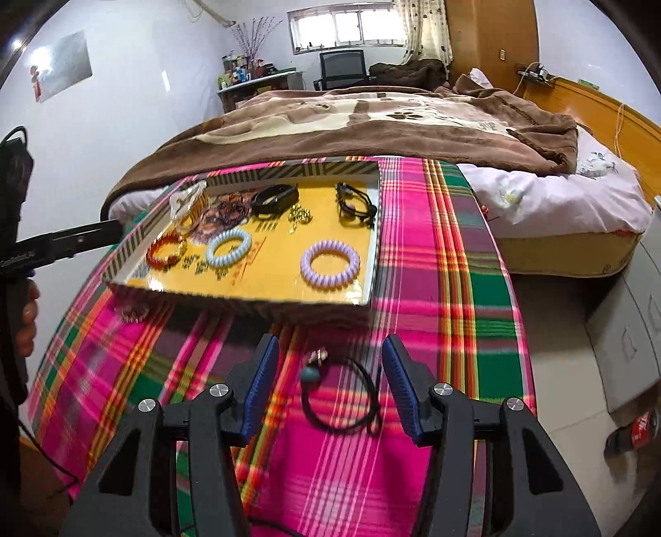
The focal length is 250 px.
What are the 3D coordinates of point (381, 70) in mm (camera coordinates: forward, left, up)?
(1627, -456, 1801)

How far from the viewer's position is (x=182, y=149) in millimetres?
667

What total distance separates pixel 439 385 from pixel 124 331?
296 millimetres

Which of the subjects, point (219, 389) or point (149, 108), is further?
point (149, 108)

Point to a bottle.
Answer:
(636, 430)

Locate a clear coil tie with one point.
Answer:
(132, 312)

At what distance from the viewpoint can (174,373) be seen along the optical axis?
0.568 ft

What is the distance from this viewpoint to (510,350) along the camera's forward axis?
0.491ft

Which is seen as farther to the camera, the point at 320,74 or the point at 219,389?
the point at 320,74

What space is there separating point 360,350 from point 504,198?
0.469 metres

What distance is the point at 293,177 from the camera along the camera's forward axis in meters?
0.343

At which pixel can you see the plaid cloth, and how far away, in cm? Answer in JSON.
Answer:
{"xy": [434, 289], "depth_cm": 20.0}

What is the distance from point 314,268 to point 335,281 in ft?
0.101

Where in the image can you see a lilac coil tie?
[329,262]

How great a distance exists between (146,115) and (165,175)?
4.220 ft

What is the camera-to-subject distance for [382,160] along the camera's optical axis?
0.390 m

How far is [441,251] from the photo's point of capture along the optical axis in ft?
0.751

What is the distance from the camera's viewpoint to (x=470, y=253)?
22.2cm

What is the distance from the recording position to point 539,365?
55.8 centimetres

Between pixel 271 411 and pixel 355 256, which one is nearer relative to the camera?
pixel 271 411

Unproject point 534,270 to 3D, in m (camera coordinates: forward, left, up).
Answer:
(0.502, -0.538, 0.017)

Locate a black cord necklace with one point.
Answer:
(343,397)
